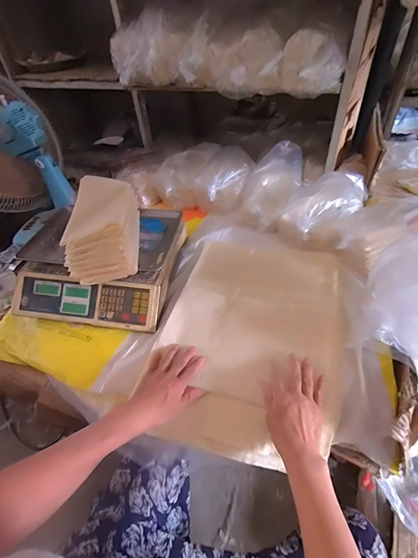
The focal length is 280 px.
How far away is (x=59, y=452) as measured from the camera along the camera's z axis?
0.37 meters

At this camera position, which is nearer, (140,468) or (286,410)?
(286,410)

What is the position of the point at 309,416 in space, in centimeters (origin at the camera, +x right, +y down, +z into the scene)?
(14.3, 19.5, 39.8)

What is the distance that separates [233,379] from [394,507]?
1.653 ft

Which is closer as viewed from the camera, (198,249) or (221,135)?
(198,249)

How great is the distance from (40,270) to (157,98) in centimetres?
99.9

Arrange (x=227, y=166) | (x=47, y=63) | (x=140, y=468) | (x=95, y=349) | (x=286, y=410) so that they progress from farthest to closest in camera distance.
1. (x=47, y=63)
2. (x=227, y=166)
3. (x=95, y=349)
4. (x=140, y=468)
5. (x=286, y=410)

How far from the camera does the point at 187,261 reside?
710mm

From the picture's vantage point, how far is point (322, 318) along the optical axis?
53.7cm

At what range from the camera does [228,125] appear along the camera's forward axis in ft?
4.45

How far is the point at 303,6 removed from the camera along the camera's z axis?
37.04 inches

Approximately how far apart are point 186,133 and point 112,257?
112.3cm

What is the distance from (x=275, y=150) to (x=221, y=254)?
0.37 metres

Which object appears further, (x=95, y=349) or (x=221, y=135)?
(x=221, y=135)

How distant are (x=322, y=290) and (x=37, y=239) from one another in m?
0.65

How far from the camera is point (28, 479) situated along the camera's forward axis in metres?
0.34

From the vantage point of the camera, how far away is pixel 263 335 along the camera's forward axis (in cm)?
53.2

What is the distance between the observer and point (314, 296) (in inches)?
22.87

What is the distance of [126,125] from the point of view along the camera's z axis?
1548 mm

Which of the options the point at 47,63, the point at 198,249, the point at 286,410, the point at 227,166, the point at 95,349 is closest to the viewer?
the point at 286,410

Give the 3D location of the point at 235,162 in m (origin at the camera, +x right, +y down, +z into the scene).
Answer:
(0.082, -0.358, 0.860)

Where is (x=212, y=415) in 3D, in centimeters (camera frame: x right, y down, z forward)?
(0.5, 22.0, 45.2)

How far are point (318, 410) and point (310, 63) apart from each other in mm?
797
